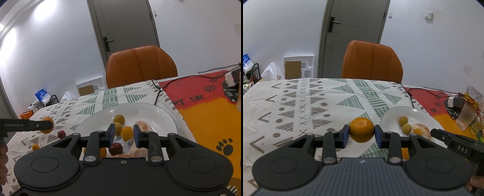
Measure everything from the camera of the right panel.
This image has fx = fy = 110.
(1) How far from the camera would you say the patterned cloth at column 303, row 105 is, in m? Answer in a sentence.
Solution: In camera coordinates, the patterned cloth at column 303, row 105 has a depth of 0.283 metres.
(2) please estimate depth for the orange chair at column 372, row 60
Measure in m. Answer in a sentence.
Solution: In this image, the depth of the orange chair at column 372, row 60 is roughly 0.763 metres.
(3) Estimate how far from the lens the point at column 330, row 40 is. Measure in m. Answer in a sentence.
Solution: The estimated depth of the point at column 330, row 40 from the camera is 1.366 metres.
(4) Could you estimate how far the white plate at column 416, row 113 is from the camera, in m? Answer in a sentence.
Solution: Seen from the camera, the white plate at column 416, row 113 lies at a depth of 0.314 metres.
